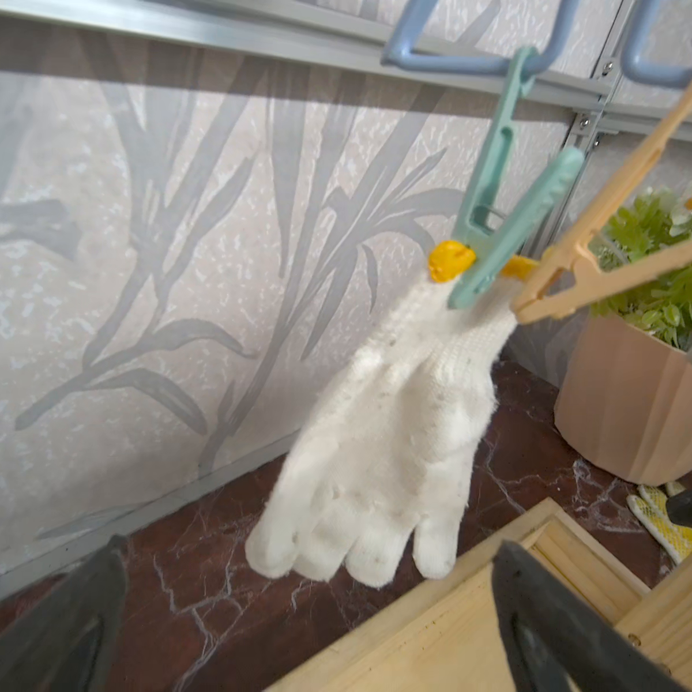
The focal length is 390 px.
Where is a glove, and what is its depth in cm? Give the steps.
Location: (373, 481)
Endpoints: (314, 408), (475, 450)
Span in pixels = sqrt((475 - 314)^2 + (450 - 408)^2) = 166 px
True span ≈ 7.8 cm
Distance = focal length * true span / span in pixels = 390 * 7.8 / 166 = 18.3 cm
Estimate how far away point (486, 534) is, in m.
0.410
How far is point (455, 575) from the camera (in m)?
0.319
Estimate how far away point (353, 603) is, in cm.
34.1
